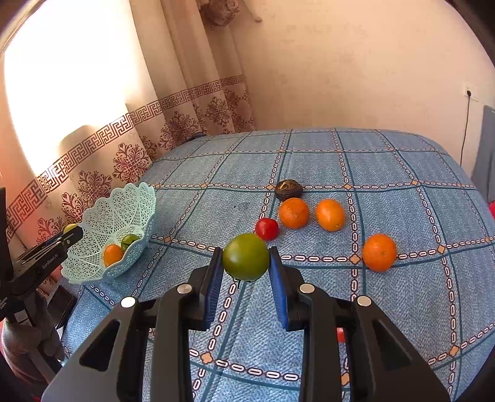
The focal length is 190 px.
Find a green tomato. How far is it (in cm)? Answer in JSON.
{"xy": [245, 257], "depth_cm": 10.4}
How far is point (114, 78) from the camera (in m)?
0.35
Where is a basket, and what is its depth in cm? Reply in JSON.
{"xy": [124, 210], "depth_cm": 32.0}
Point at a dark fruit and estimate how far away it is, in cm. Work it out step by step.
Position in the image: (288, 190)
Edges: (274, 192), (302, 186)
Size in pixels = sqrt((302 - 274)**2 + (192 - 186)**2) = 29 px
Real size ~ 4.3 cm
Distance from the camera = focal length * real size / size in pixels = 190 * 4.3 / 29 = 28.2 cm
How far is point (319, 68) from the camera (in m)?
0.78
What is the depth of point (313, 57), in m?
0.75
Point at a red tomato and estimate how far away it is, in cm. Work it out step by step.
Position in the image: (267, 228)
Edges: (258, 220), (276, 237)
Size in pixels = sqrt((276 - 258)**2 + (237 - 220)**2) = 25 px
Real size ~ 3.1 cm
Distance from the camera = focal length * real size / size in pixels = 190 * 3.1 / 25 = 23.6 cm
